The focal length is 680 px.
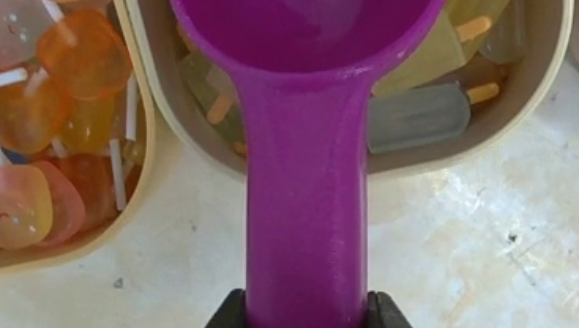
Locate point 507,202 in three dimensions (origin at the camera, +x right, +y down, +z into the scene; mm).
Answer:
(68, 12, 210)

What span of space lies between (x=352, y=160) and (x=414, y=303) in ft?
0.362

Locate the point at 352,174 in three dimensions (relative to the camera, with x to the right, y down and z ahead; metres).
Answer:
(0.011, 0.002, 0.123)

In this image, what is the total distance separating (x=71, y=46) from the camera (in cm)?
17.7

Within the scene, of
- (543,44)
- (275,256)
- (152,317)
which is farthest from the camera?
(152,317)

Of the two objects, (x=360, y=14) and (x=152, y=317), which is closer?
(x=360, y=14)

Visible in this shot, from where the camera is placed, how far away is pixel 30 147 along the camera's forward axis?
0.186 meters

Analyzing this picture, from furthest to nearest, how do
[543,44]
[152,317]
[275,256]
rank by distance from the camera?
[152,317]
[543,44]
[275,256]

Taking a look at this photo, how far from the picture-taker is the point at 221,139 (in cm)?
18.2

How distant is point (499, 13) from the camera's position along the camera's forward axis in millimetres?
172

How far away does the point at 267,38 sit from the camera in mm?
136

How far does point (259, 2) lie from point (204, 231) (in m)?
0.100

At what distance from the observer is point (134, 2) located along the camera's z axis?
16.5 cm

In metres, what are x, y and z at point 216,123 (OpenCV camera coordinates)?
(-0.019, -0.010, 0.183)

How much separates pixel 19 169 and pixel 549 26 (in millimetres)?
137

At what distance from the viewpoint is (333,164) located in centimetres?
12.2

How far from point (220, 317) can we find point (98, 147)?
0.084m

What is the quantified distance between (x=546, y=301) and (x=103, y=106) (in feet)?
0.488

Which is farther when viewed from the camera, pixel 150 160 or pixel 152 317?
pixel 152 317

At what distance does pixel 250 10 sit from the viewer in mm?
139

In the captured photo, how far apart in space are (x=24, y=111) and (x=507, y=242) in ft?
0.482

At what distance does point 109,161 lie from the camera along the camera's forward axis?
0.197 metres

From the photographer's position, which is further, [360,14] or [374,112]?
[374,112]
